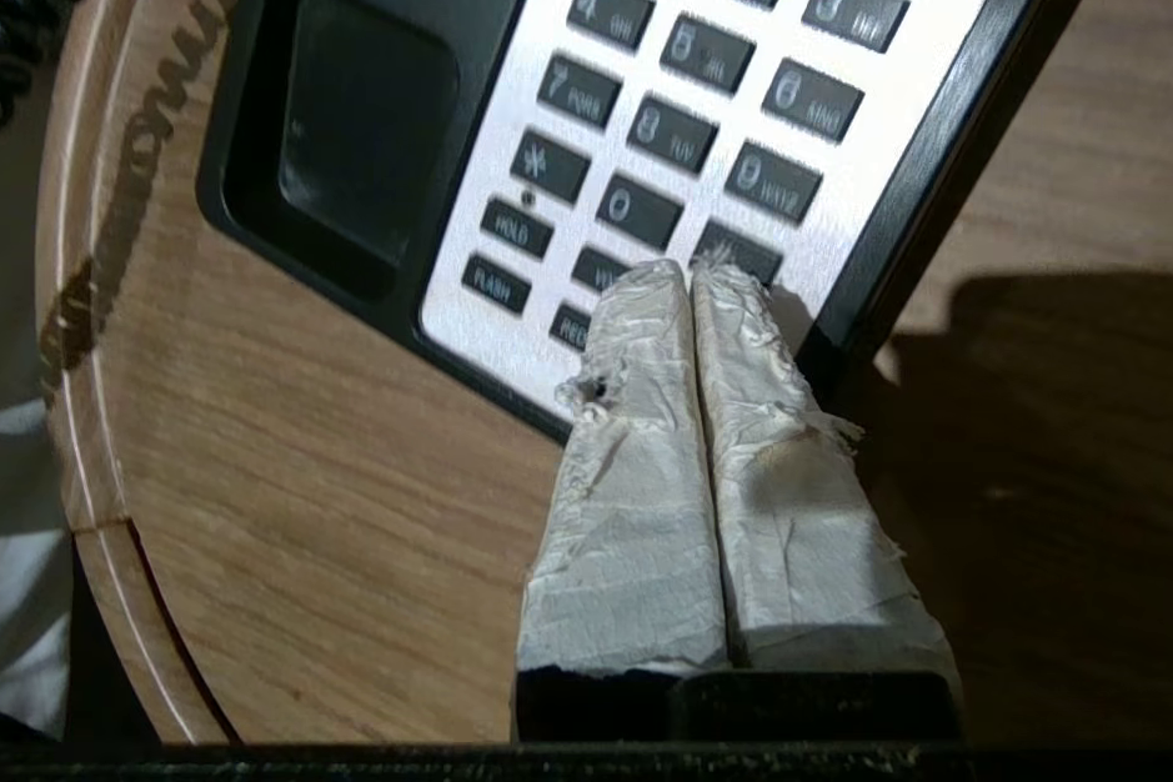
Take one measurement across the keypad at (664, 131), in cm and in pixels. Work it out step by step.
Actual size ≈ 1.4 cm
Opposite edges: (635, 118), (707, 150)
Size in the image = sqrt((707 - 635)^2 + (150 - 118)^2) = 79 px
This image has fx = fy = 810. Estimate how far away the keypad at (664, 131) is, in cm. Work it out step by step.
Depth = focal length * actual size / size in the image = 810 * 1.4 / 79 = 14.4 cm
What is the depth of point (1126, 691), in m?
0.154
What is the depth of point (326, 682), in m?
0.218
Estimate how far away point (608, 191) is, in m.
0.147
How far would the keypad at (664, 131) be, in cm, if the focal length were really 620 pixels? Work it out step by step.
Depth = focal length * actual size / size in the image = 620 * 1.4 / 79 = 11.0 cm
